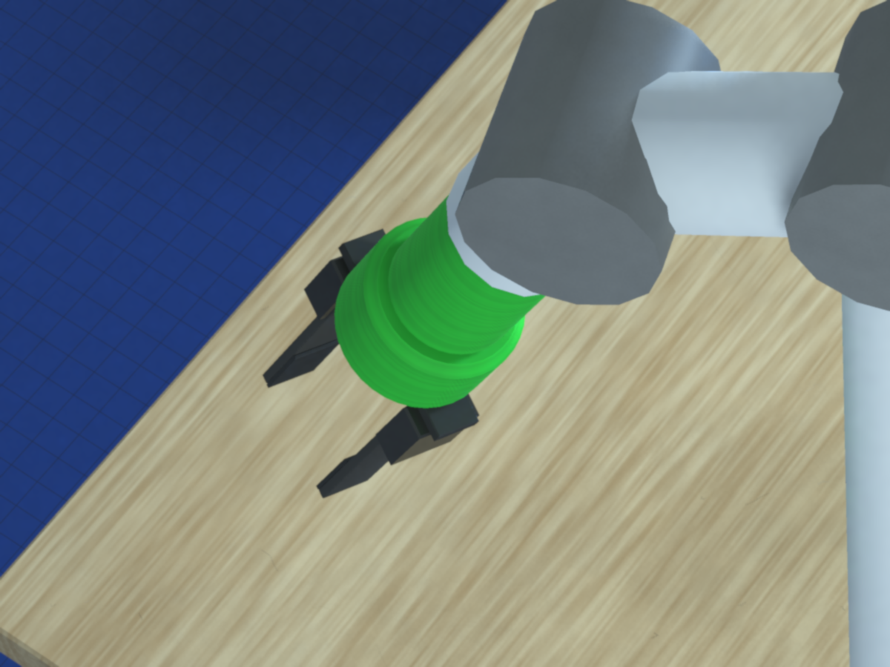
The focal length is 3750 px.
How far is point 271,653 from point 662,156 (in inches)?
27.51

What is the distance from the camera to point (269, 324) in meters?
2.063

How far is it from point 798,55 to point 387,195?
25.5cm

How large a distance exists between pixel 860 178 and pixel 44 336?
6.203ft

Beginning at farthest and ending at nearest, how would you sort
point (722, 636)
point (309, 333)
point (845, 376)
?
point (722, 636), point (309, 333), point (845, 376)

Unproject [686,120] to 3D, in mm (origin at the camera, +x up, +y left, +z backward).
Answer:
(75, -85, -1318)

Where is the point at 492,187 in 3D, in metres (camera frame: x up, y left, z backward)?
(0.051, -0.017, -1.323)

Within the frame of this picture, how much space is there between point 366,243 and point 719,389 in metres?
0.549

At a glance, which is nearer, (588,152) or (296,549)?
(588,152)

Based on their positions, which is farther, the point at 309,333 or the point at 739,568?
the point at 739,568

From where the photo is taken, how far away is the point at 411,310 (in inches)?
57.37

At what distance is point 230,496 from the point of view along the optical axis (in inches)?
79.00

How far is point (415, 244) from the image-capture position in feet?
4.748

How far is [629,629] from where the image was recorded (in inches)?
77.37

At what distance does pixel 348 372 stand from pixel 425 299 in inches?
23.80

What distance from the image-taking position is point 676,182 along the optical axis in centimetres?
132.1

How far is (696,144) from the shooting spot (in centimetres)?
131.5

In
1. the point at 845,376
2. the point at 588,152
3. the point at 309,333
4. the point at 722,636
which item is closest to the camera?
the point at 588,152

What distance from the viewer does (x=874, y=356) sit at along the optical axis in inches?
54.43

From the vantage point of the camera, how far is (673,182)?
52.00 inches

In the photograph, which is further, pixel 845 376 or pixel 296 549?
pixel 296 549

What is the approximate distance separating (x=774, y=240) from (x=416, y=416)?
2.021ft

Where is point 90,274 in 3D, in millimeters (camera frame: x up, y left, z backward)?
(49, 296, -3132)
